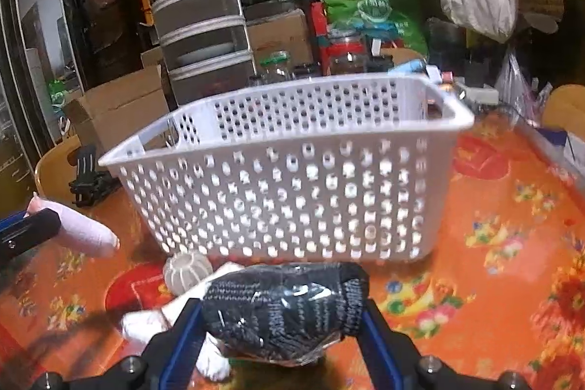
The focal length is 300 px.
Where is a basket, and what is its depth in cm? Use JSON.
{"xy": [284, 203], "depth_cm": 21.0}
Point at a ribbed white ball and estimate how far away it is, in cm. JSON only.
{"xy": [185, 272], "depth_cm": 23.7}
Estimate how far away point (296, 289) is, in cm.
10.9
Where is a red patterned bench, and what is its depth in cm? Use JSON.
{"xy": [530, 291], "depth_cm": 17.7}
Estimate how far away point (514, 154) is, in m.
0.355
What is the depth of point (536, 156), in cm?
33.9
